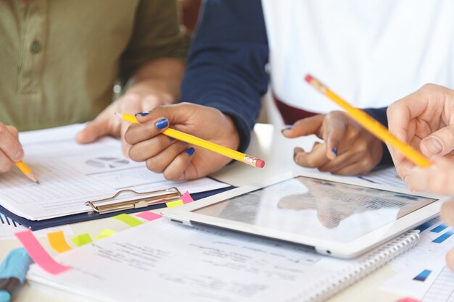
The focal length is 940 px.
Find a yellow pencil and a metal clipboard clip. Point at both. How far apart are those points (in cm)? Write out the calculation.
Yellow pencil: at (204, 143), depth ≈ 97.9 cm
Metal clipboard clip: at (133, 200), depth ≈ 93.1 cm
Difference in the image plane ≈ 9.0 cm
Depth difference = 97.9 − 93.1 = 4.8 cm
Straight-line distance = √(difference in the image plane² + depth difference²) = √(9.0² + 4.8²) = 10.2 cm
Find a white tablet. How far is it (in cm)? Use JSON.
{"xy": [314, 212], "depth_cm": 85.5}
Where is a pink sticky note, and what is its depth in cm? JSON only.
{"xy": [40, 253], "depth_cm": 77.8}
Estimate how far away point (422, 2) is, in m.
1.218
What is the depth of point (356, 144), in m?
1.059
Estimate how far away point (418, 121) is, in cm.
96.4
